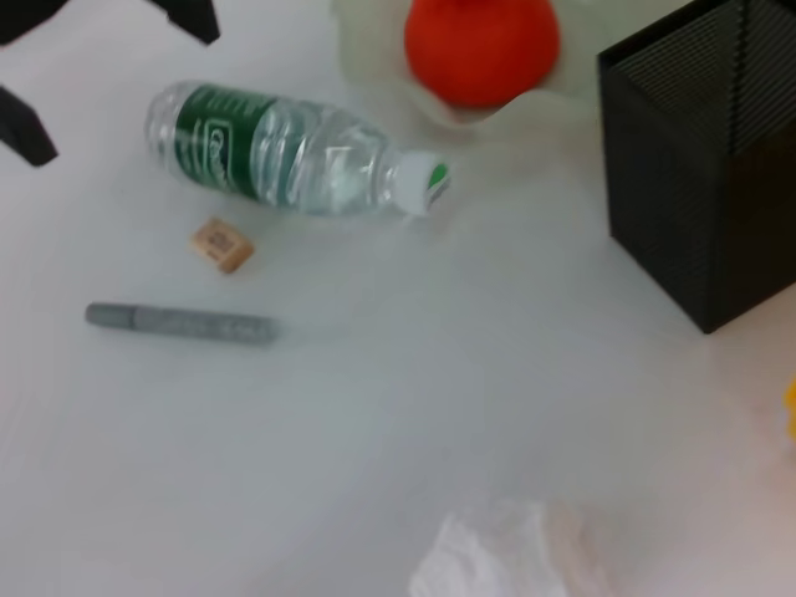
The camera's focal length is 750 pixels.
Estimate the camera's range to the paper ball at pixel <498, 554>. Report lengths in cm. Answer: Approximately 30.0 cm
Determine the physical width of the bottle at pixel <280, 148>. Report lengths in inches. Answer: Approximately 2.2 in
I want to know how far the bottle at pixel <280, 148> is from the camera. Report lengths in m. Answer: Approximately 0.385 m
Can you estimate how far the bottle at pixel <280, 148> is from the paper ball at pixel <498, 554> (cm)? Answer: Approximately 22.1 cm
